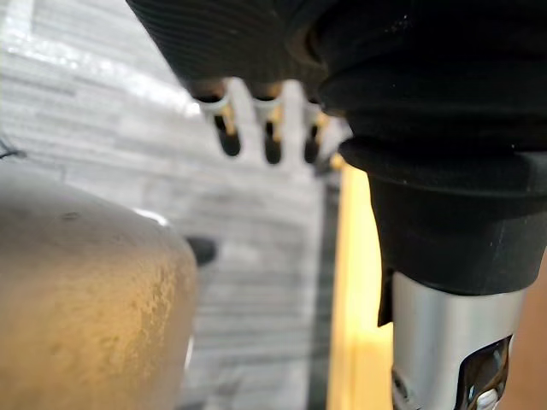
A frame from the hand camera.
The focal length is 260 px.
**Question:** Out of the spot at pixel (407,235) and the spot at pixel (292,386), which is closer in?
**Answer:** the spot at pixel (407,235)

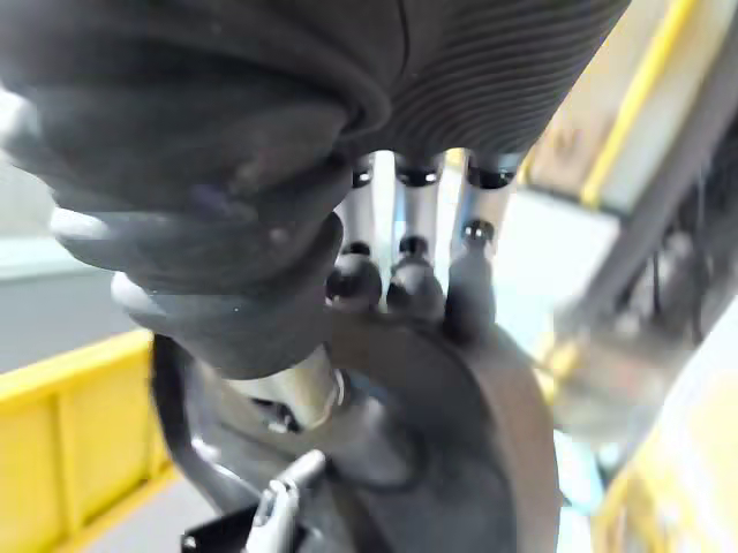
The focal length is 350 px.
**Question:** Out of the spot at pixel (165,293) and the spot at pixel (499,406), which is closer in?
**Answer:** the spot at pixel (165,293)

